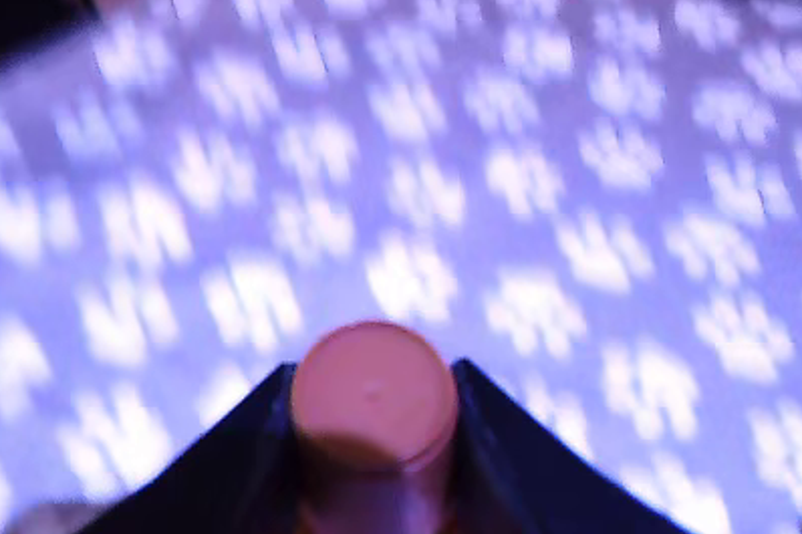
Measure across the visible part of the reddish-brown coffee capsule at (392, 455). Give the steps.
Actual size: about 1.8 cm
Opposite edges: (301, 455), (452, 455)
Apparent size = 452 - 301 = 151 px
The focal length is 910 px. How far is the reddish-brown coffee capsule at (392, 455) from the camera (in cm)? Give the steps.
Distance from the camera = focal length * actual size / apparent size = 910 * 1.8 / 151 = 10.8 cm
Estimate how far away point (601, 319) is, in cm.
31.8
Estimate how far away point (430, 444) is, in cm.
10.2
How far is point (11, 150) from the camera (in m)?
0.34
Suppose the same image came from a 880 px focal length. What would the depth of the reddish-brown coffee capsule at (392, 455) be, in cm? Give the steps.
Distance from the camera = focal length * actual size / apparent size = 880 * 1.8 / 151 = 10.5 cm
